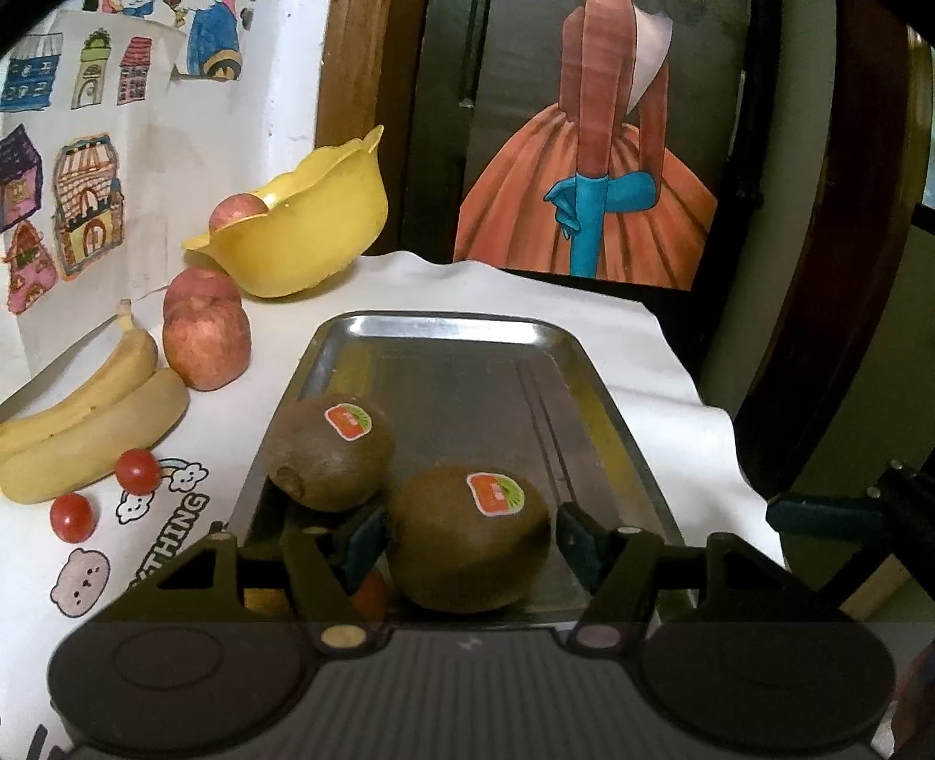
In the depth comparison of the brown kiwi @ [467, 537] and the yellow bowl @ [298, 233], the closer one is the brown kiwi.
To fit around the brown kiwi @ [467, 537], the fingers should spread 2.1 in.
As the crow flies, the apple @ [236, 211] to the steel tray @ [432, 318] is 8.9 in.
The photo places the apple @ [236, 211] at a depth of 13.6 in.
